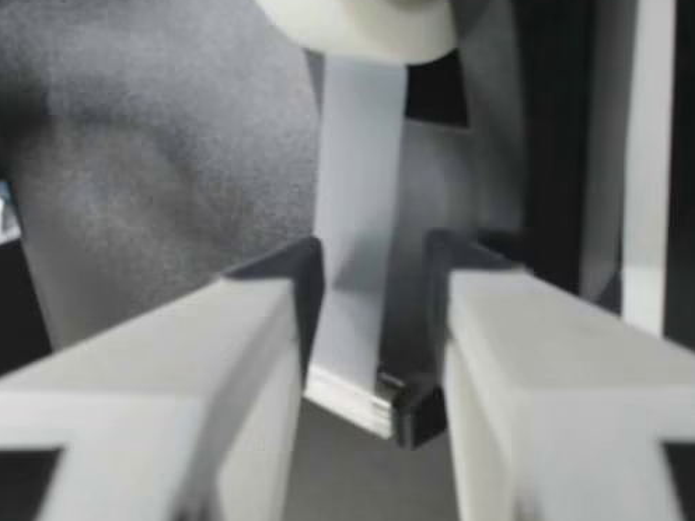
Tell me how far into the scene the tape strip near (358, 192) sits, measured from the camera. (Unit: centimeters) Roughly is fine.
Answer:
16 centimeters
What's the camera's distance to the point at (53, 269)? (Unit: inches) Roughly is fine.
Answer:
16 inches
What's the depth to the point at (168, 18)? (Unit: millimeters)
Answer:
271 millimeters
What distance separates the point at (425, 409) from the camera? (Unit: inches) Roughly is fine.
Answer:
6 inches
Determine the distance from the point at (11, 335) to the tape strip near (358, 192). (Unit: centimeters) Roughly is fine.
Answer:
192 centimeters
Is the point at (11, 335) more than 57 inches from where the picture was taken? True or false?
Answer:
true
